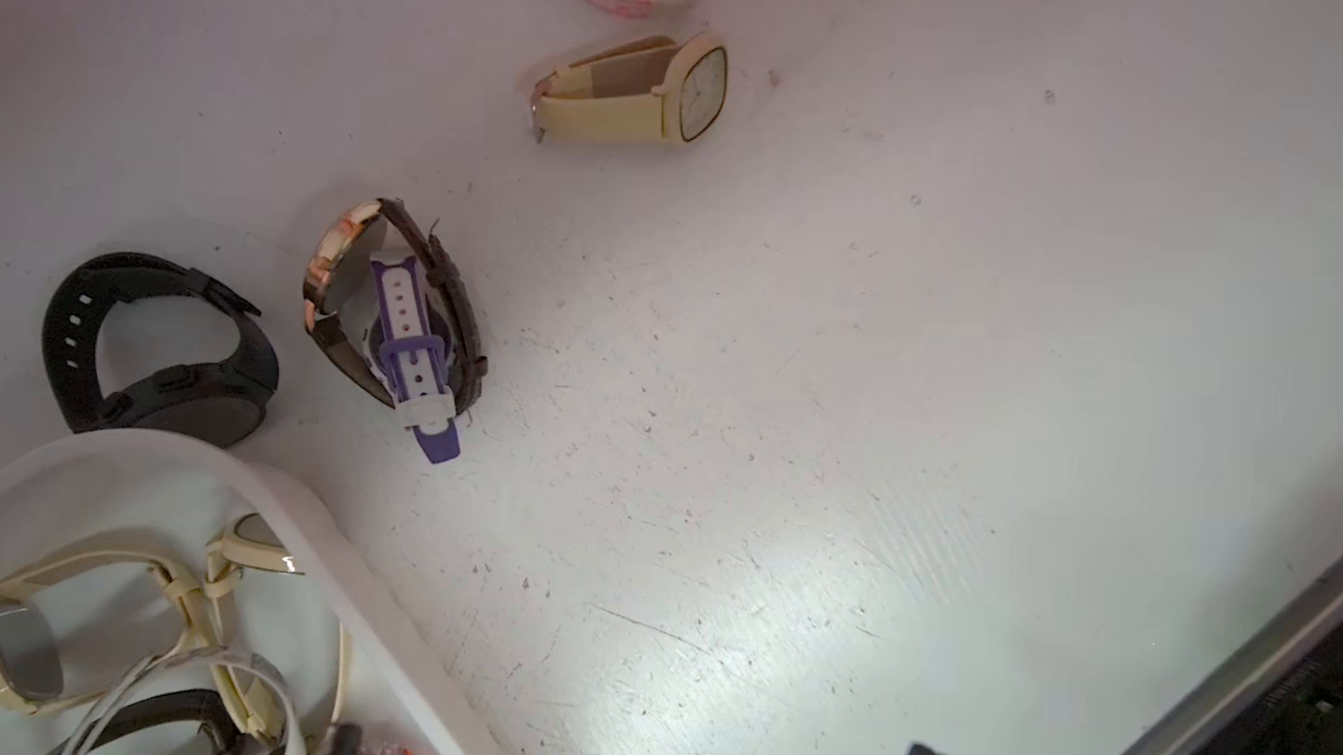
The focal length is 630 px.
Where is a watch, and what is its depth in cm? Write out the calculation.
Position in the image: (648, 91)
Edge pixels: (532, 100), (726, 86)
Span in pixels = sqrt((726 - 532)^2 + (100 - 86)^2) = 195 px
Actual span ≈ 7.3 cm
Distance = focal length * actual span / span in pixels = 630 * 7.3 / 195 = 23.6 cm
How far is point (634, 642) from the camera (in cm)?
25.3
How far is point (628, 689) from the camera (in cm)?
25.3
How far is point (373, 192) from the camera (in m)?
0.23
